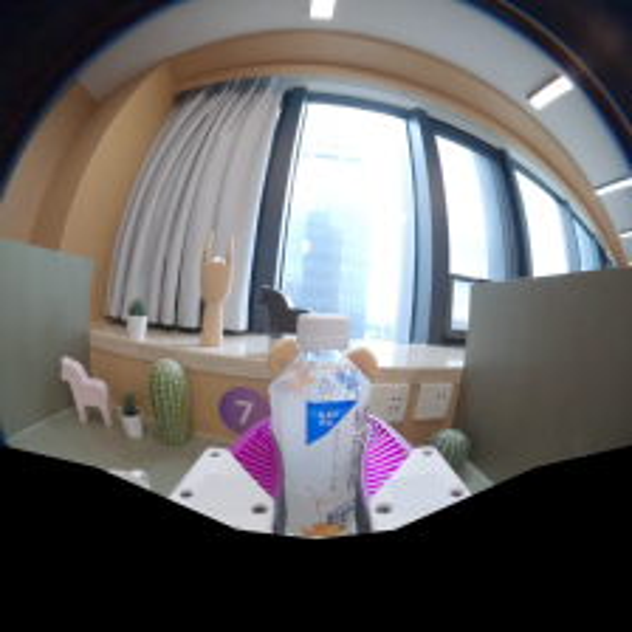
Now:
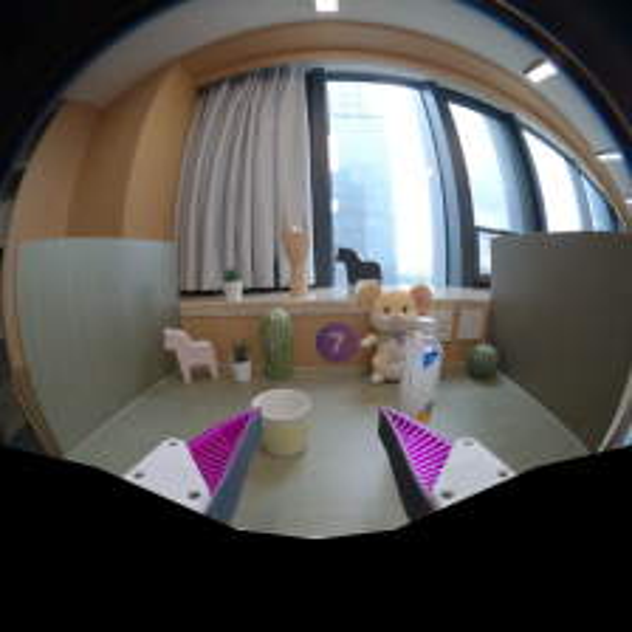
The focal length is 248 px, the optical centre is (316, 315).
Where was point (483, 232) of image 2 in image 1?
[460, 280]
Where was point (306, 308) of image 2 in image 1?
[207, 363]
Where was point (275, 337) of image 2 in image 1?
[163, 393]
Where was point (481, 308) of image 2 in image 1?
[449, 380]
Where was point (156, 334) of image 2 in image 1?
[60, 360]
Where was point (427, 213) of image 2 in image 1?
[395, 257]
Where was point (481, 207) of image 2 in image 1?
[458, 255]
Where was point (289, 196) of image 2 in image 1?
[230, 222]
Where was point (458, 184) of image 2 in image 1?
[434, 225]
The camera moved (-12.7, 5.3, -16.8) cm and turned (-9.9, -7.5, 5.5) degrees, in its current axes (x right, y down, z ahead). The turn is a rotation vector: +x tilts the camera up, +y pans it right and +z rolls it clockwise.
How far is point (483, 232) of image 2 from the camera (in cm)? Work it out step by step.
Match in image 1: (460, 280)
Lens distortion: too large to triangulate
Depth by eye: about 109.8 cm
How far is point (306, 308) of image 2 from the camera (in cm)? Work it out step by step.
Match in image 1: (207, 363)
Lens distortion: too large to triangulate
Depth by eye: about 68.1 cm
